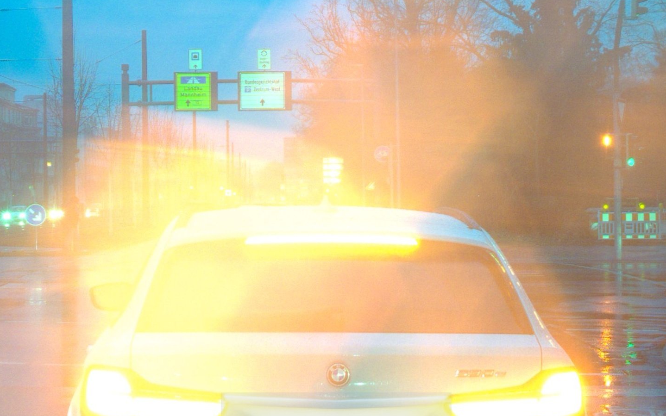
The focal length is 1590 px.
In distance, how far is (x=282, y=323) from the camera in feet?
16.0

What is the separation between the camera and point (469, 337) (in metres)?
4.90

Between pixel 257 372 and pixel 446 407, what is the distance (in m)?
0.59

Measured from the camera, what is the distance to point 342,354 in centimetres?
489

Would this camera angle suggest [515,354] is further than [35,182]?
No

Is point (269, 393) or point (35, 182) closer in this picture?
point (269, 393)

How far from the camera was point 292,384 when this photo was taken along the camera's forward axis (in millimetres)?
4877

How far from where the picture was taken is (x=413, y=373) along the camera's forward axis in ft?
16.0

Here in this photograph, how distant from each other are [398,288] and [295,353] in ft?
1.23

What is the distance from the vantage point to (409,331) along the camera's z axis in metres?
4.91

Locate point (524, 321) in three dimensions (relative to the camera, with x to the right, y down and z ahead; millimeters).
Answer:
(591, 350, 4914)

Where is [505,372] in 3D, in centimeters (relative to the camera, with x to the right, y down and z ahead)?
(53, 51, 490)

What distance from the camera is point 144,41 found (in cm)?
6872

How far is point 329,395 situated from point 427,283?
456 mm

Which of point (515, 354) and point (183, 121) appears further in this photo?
point (183, 121)

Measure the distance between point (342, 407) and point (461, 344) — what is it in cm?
41

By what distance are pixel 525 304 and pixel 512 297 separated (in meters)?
0.05

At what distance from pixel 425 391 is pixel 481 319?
282 mm

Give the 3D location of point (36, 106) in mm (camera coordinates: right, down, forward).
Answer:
(-8326, -2832, 44418)

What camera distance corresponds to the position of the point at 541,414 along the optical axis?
489cm

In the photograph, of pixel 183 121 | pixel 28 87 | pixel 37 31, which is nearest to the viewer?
pixel 37 31

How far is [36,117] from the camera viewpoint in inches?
1920

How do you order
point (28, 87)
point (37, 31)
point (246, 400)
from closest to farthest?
point (246, 400)
point (37, 31)
point (28, 87)
